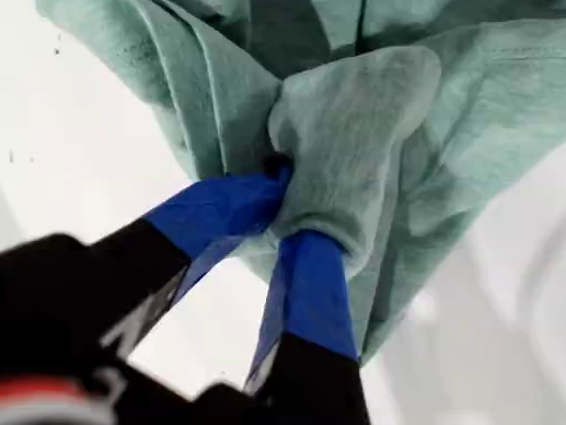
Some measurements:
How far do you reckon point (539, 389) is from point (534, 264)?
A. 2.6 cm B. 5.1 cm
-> B
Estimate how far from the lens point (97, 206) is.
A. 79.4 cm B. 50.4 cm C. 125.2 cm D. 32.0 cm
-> D
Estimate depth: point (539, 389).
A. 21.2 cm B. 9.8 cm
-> A
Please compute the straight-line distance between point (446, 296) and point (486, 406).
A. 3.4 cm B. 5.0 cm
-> B
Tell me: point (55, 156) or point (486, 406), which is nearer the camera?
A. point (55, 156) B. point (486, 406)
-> B
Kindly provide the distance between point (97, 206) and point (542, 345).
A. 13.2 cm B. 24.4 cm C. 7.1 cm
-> B
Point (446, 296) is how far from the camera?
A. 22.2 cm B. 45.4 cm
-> A
